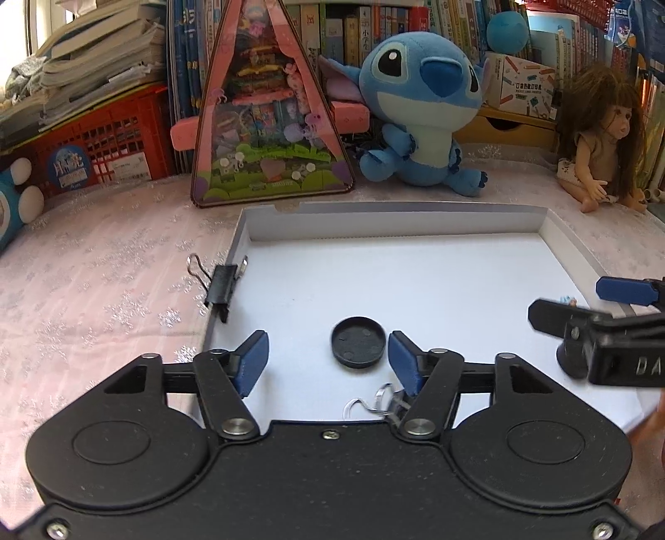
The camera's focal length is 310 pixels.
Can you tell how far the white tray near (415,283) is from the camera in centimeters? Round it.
23 cm.

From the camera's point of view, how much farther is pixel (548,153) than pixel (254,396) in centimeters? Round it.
26 cm.

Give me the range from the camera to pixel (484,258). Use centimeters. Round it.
25 cm.

